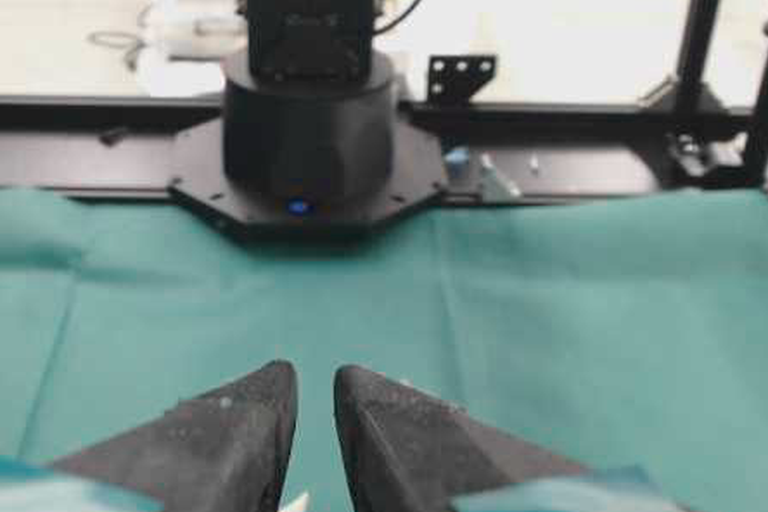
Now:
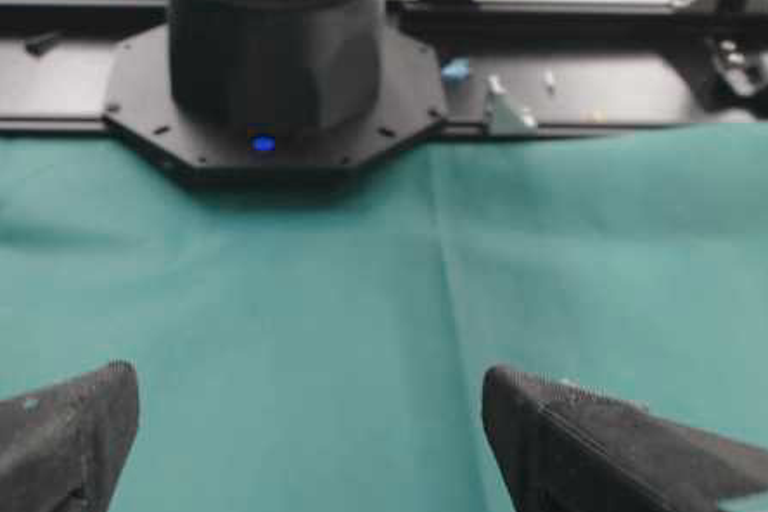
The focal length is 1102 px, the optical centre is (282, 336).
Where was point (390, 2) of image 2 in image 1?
[401, 102]
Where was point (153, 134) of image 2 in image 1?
[210, 199]
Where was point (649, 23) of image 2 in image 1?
[617, 120]
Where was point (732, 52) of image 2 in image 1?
[688, 144]
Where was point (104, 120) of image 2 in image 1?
[169, 190]
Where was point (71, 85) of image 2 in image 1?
[139, 166]
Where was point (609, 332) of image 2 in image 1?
[578, 348]
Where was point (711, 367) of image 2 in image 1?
[659, 372]
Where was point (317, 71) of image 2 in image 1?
[342, 149]
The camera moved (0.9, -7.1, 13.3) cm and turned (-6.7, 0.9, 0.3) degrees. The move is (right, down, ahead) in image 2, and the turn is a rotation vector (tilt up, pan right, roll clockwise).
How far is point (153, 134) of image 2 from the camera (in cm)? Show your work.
Match in image 1: (210, 199)
Lens distortion: small
Without the rotation = (210, 199) rotated by (6.7, -0.9, -0.3) degrees = (190, 66)
Shift in y = 66 - 134 = -68 px
Pixels from centre = 66 - 336 = -270 px
Depth = (focal length · move down - pixels from centre · move ahead) / shift = (1102 · (-7.1) - (-270) · 13.3) / (-68) = (-7824.2 - (-3591)) / (-68) = -4233.2 / (-68) = 62.3 cm
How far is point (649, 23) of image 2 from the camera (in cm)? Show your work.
Match in image 1: (617, 120)
Lens distortion: small
Without the rotation = (617, 120) rotated by (6.7, -0.9, -0.3) degrees = (607, -18)
Shift in x = 607 - 649 = -42 px
Pixels from centre = 607 - 282 = 325 px
Depth = (focal length · move right - pixels from centre · move ahead) / shift = (1102 · 0.9 - 325 · 13.3) / (-42) = (991.8 - 4322.5) / (-42) = -3330.7 / (-42) = 79.3 cm
